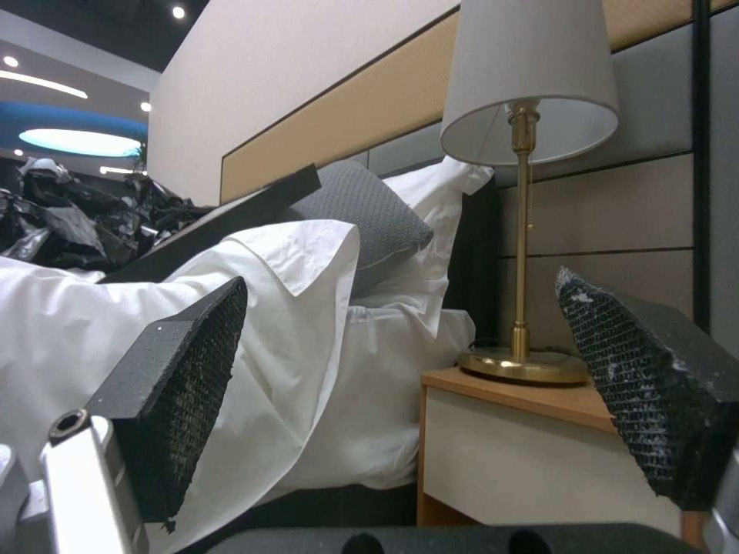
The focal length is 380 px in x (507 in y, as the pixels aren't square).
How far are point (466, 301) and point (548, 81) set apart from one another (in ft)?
1.29

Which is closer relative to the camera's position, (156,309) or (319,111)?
(156,309)

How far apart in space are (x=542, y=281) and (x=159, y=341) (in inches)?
36.54

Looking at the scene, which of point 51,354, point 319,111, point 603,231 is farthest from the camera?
point 319,111

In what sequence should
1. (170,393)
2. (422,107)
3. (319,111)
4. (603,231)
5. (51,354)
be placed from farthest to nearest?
(319,111) > (422,107) > (603,231) > (51,354) > (170,393)

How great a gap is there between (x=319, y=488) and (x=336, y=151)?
3.397ft

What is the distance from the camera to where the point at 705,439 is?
7.2 cm

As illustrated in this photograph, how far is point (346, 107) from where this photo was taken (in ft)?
4.50

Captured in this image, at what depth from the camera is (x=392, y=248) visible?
0.69 m

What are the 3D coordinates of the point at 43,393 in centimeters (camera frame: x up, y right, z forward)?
(-8.1, -30.0, 34.1)

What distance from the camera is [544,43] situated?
2.019ft

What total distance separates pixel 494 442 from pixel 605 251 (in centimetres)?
45.2

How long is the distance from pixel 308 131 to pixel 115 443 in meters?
1.57

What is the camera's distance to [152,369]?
82 millimetres

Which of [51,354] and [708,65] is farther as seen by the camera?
[708,65]

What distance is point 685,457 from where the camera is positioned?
0.08 m

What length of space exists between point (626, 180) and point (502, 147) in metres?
0.26

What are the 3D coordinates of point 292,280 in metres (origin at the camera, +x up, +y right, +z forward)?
(-0.003, -0.087, 0.429)

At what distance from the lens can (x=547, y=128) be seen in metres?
0.79

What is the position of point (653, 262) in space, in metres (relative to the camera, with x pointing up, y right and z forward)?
(0.021, 0.567, 0.735)

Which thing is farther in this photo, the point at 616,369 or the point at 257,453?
the point at 257,453

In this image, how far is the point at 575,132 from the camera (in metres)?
0.76

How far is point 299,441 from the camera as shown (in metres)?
0.39
